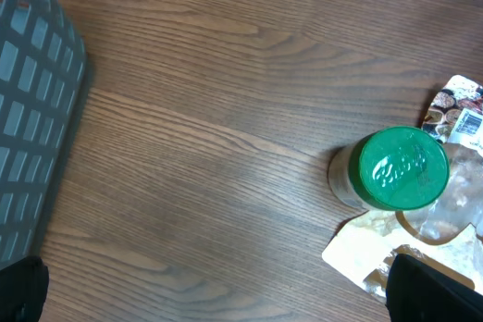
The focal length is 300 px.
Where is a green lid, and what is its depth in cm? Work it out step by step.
Pixel: (398, 165)
Edge pixels: (398, 127), (398, 209)
Apparent span = 209 - 127 = 82 px
True span: about 6.3 cm
Distance = focal length * true span / apparent span = 300 * 6.3 / 82 = 23.0 cm
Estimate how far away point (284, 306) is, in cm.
30.3
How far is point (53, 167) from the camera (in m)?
0.303
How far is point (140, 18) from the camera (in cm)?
35.8
